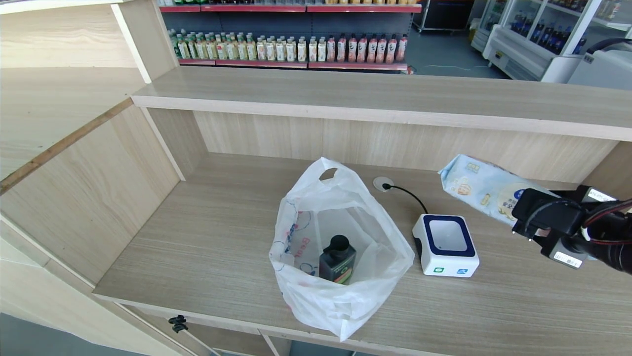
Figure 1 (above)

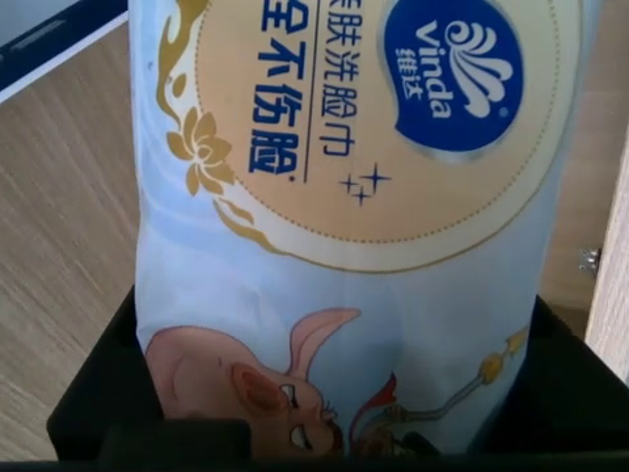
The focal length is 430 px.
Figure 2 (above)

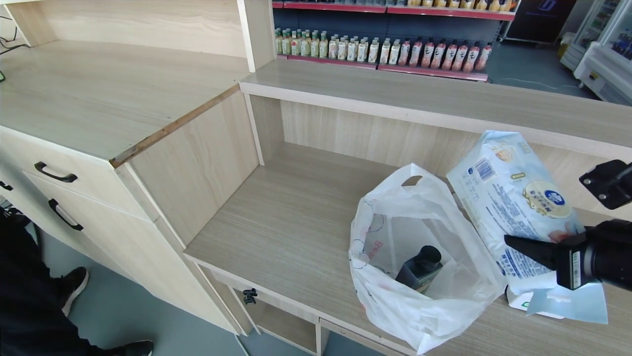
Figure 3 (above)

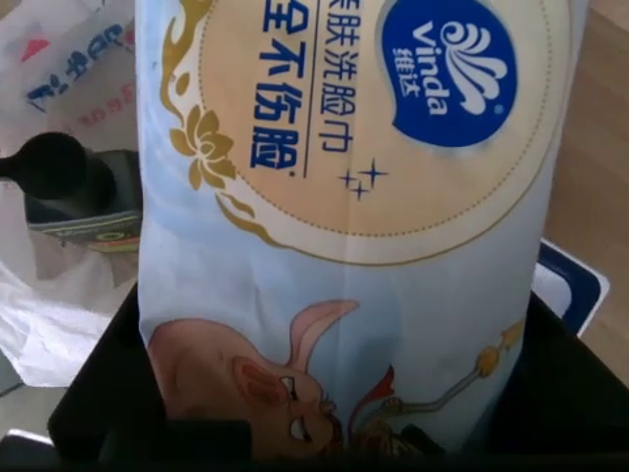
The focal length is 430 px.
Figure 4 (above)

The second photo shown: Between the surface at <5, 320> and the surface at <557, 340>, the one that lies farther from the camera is the surface at <5, 320>.
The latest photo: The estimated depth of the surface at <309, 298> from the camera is 2.6 inches.
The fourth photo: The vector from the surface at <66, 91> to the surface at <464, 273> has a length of 13.0 inches.
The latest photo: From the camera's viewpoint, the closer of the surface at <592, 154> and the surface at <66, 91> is the surface at <66, 91>.
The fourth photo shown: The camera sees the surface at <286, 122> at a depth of 2.4 inches.
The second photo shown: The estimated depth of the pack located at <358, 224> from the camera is 2.6 inches.
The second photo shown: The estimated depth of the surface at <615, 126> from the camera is 8.1 inches.
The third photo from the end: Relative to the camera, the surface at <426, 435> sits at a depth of 3.0 inches.
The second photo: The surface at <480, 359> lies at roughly 3.0 inches from the camera.
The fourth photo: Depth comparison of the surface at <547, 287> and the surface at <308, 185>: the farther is the surface at <547, 287>.
